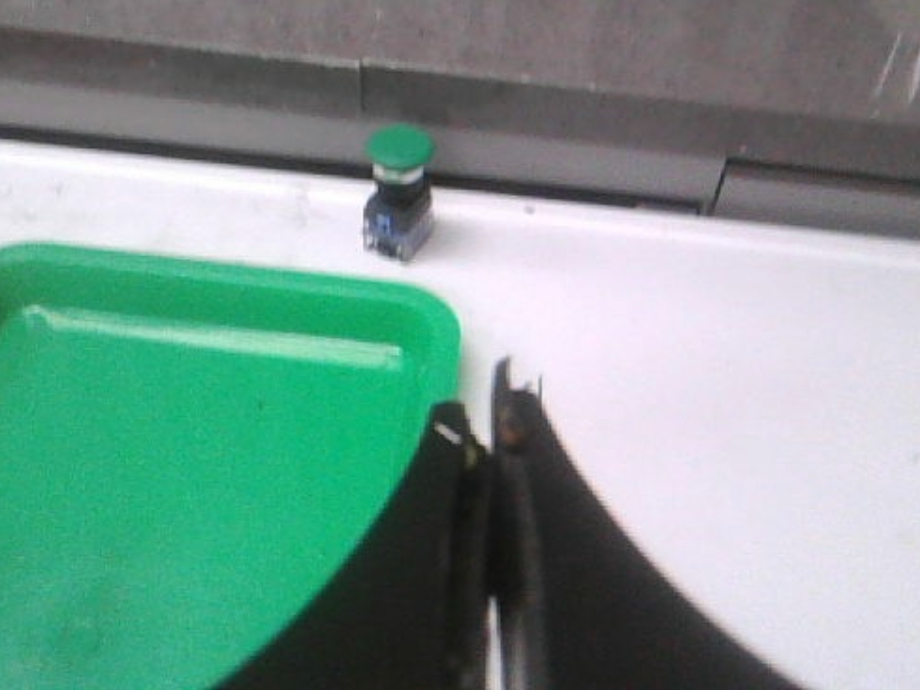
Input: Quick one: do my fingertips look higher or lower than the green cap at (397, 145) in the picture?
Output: Lower.
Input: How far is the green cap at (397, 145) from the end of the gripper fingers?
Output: About 15.9 inches.
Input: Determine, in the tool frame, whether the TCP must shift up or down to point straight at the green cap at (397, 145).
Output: Down.
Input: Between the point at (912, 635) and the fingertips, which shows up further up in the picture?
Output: The fingertips.
